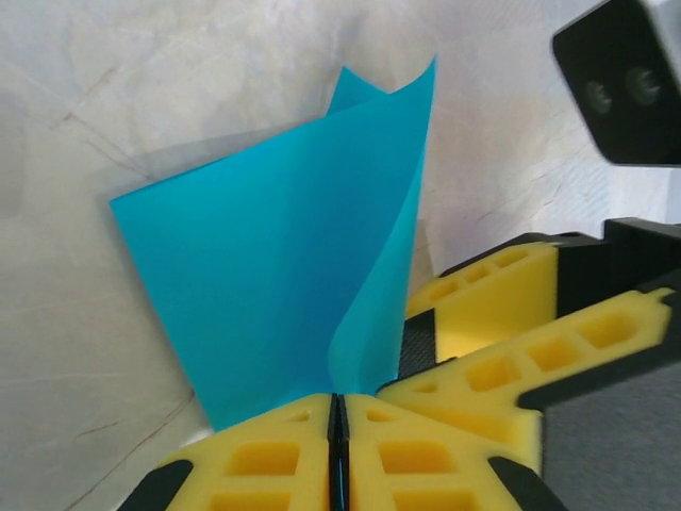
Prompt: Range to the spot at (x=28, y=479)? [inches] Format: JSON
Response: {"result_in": 2.8}

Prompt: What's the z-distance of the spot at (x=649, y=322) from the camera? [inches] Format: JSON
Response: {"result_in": 3.0}

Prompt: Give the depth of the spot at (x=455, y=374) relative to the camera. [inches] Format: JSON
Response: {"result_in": 3.5}

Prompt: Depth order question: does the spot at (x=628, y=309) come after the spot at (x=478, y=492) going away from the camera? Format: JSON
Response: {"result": true}

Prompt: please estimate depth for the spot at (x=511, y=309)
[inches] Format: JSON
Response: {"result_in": 4.9}

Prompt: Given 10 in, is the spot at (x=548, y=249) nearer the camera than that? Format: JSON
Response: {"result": true}

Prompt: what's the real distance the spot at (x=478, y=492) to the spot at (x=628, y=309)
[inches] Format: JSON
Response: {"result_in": 2.0}

